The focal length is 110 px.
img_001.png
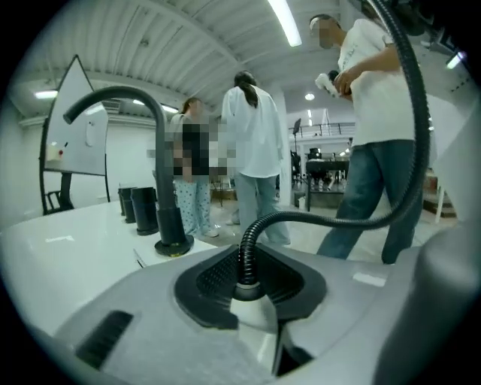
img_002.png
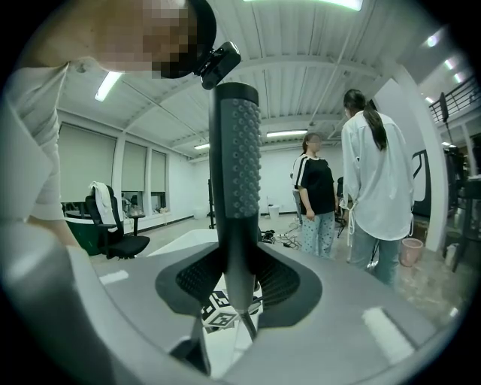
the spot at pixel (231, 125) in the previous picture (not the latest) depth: 0.7 m
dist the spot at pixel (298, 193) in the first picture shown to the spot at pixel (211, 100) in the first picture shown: 3.3 m
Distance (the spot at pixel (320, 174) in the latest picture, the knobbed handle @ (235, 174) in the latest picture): 1.2 m
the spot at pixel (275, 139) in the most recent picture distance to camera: 3.9 m
